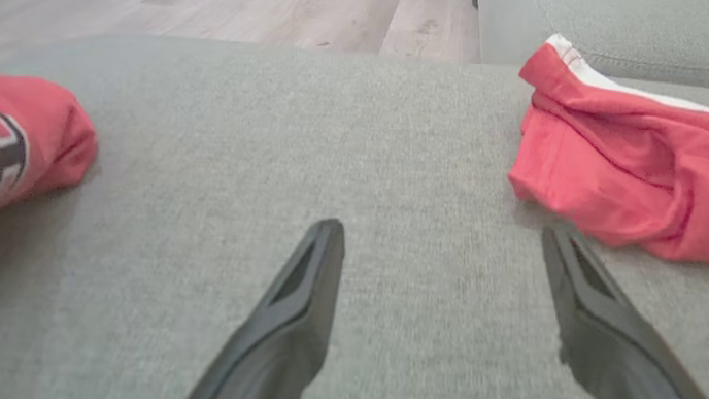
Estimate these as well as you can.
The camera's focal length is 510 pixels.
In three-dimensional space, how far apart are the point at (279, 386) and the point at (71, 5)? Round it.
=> 175 centimetres
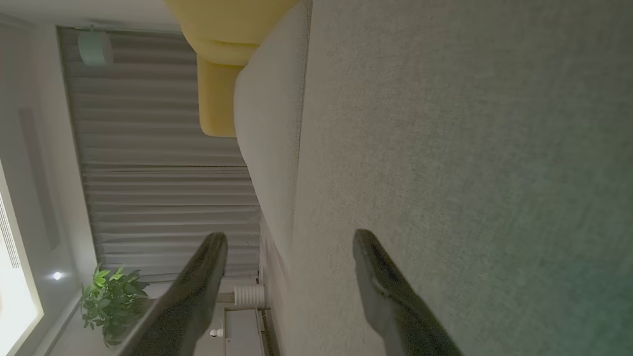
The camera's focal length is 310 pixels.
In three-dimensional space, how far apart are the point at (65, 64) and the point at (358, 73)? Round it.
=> 401 centimetres
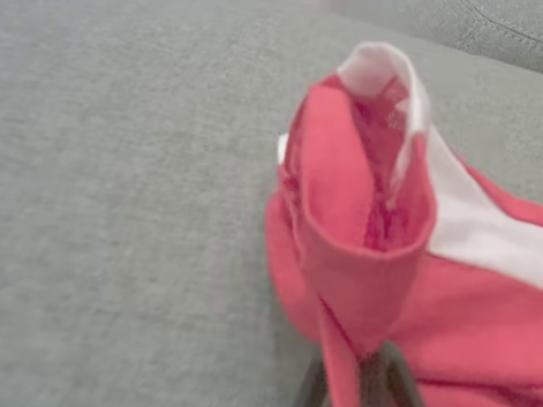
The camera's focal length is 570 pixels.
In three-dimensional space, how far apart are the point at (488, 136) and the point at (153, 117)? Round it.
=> 11 centimetres
